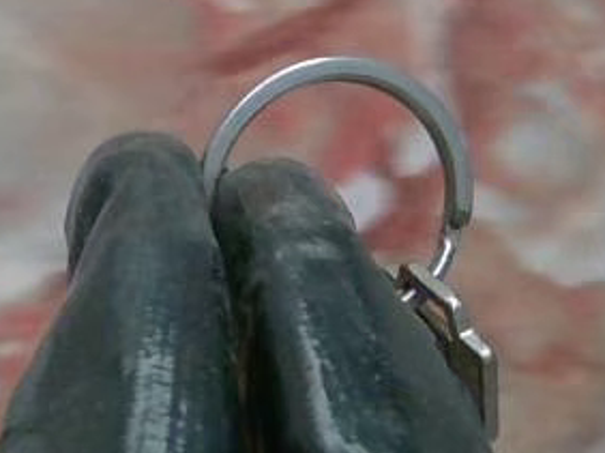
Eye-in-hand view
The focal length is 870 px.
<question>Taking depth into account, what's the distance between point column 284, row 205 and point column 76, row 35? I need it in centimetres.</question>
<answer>~16.9cm</answer>
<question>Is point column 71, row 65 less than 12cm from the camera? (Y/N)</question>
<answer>N</answer>
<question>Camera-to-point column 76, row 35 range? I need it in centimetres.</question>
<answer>~23.3cm</answer>
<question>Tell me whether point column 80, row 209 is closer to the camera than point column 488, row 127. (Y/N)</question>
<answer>Y</answer>
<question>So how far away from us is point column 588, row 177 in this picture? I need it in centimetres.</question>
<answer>~35.1cm</answer>
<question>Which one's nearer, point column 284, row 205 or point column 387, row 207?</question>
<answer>Point column 284, row 205</answer>
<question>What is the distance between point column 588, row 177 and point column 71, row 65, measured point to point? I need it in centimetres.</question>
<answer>~20.8cm</answer>
